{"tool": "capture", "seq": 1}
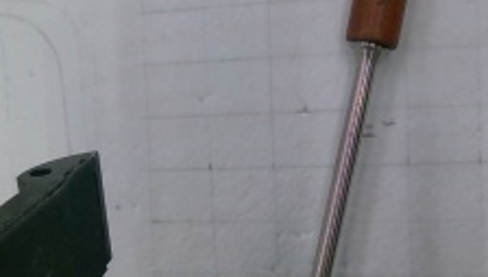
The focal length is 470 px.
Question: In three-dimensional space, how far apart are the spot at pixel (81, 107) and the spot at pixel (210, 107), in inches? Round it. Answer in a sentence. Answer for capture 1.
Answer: The direct distance between the spot at pixel (81, 107) and the spot at pixel (210, 107) works out to 2 inches.

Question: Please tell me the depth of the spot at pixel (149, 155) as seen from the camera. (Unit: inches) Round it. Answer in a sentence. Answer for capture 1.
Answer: The camera sees the spot at pixel (149, 155) at a depth of 7 inches.

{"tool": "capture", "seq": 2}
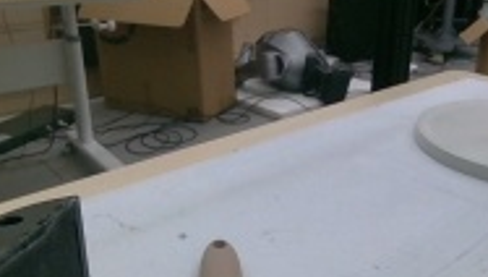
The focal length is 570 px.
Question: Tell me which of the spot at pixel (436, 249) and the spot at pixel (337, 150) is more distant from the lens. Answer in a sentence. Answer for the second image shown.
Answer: Of the spot at pixel (436, 249) and the spot at pixel (337, 150), the one with the larger depth is the spot at pixel (337, 150).

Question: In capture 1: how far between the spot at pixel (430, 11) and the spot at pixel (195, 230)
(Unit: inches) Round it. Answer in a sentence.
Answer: Between the spot at pixel (430, 11) and the spot at pixel (195, 230), the distance is 4 inches.

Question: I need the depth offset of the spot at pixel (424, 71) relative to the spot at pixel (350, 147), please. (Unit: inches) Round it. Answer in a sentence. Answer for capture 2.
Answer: The spot at pixel (424, 71) is more remote from the camera than the spot at pixel (350, 147) by 106 inches.

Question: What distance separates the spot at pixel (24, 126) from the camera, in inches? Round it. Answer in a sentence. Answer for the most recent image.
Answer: The camera is separated from the spot at pixel (24, 126) by 91 inches.

